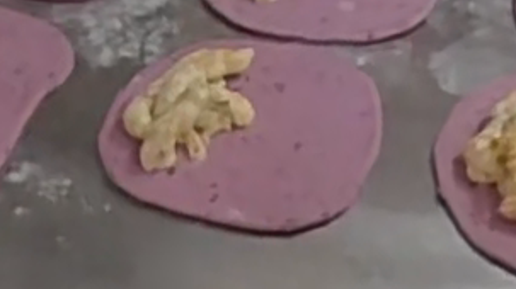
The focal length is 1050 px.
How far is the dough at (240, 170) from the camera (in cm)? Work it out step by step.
Edges: (98, 136), (382, 136)
Physical span ≈ 14.2 cm
Span in the image = 382 − 98 = 284 px
Distance = focal length × physical span / span in the image = 1050 × 14.2 / 284 = 52.5 cm
